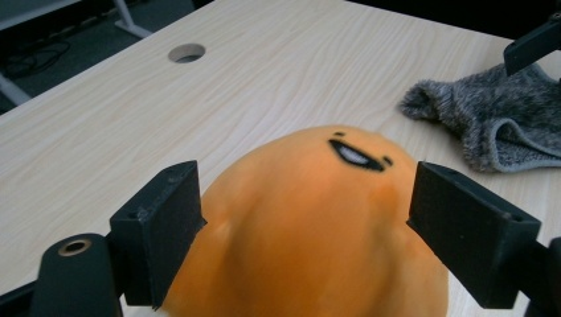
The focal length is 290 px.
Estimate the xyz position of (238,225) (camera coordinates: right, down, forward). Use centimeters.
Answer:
(-1.5, 2.4, 10.2)

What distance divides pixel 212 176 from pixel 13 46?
6.778 ft

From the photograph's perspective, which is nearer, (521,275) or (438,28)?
(521,275)

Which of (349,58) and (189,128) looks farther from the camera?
(349,58)

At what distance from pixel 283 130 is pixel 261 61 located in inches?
4.95

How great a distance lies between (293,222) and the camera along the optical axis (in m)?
0.09

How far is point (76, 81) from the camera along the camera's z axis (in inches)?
13.94

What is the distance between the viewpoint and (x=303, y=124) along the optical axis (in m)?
0.29

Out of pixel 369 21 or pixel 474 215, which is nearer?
pixel 474 215

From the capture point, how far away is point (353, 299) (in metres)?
0.09

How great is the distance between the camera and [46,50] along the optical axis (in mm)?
1661

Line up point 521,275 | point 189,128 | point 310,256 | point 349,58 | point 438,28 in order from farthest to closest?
point 438,28 → point 349,58 → point 189,128 → point 310,256 → point 521,275

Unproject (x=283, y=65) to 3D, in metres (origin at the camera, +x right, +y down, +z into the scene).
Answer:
(0.004, -0.116, 0.355)

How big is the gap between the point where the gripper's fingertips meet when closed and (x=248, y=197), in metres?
0.02

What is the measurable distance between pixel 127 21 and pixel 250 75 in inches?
70.29

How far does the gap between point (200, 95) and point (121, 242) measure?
0.28 metres

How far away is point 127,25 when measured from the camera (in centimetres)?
172.1

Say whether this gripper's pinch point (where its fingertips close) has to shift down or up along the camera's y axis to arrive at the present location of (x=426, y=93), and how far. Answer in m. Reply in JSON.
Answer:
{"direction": "up", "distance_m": 0.068}

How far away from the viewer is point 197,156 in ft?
0.88

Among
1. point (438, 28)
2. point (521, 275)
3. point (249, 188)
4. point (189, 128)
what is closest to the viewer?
point (521, 275)

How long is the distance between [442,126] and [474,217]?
23.9 cm

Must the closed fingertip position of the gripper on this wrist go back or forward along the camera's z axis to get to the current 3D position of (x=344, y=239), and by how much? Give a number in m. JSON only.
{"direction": "back", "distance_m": 0.023}

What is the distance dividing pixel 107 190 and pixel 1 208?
0.284 ft

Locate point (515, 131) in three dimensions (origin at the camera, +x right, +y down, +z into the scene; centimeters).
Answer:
(18.9, -2.2, 22.9)

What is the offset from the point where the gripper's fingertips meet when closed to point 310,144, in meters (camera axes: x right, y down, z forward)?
(0.003, -0.013, 0.008)

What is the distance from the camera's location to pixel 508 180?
0.776 feet

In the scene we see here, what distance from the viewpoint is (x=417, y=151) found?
261 millimetres
